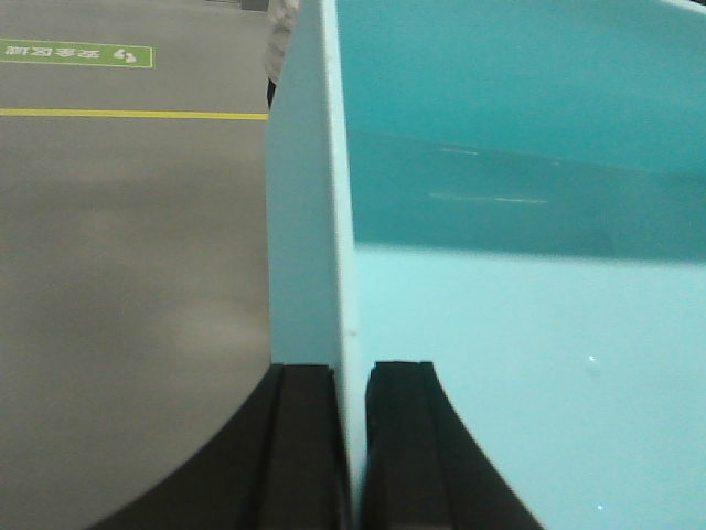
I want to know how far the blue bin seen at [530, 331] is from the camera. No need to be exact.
About 25 cm.
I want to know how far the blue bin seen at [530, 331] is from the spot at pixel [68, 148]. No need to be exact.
About 186 cm.
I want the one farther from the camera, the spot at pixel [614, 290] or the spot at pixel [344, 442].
The spot at pixel [614, 290].
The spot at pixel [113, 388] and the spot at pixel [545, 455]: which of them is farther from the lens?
The spot at pixel [113, 388].
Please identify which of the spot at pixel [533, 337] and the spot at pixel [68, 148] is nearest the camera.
The spot at pixel [533, 337].
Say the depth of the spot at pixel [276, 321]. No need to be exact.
About 22 cm.
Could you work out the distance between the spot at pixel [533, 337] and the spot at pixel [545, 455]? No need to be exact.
About 5 cm.
